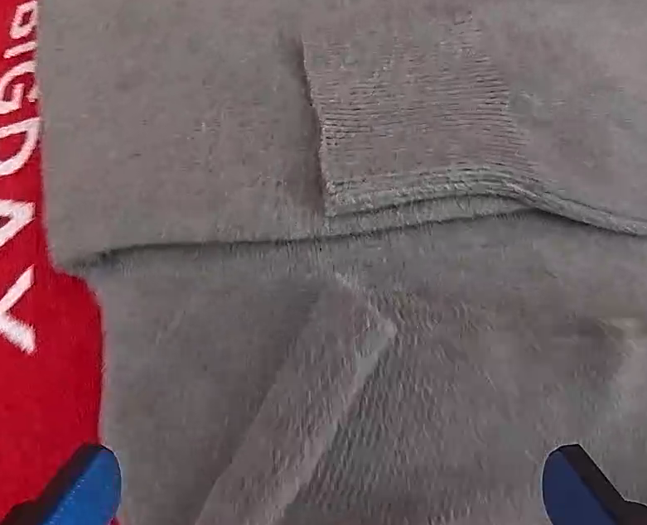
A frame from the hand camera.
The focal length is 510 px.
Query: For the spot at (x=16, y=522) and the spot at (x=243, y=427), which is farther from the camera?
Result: the spot at (x=243, y=427)
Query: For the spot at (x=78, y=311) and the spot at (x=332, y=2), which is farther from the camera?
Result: the spot at (x=332, y=2)
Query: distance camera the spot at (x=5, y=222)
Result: approximately 7.2 in
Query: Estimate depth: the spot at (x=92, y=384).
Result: approximately 6.6 in
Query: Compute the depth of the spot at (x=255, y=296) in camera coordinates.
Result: approximately 6.6 in
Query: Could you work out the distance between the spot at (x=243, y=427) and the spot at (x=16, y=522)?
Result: approximately 3.6 in
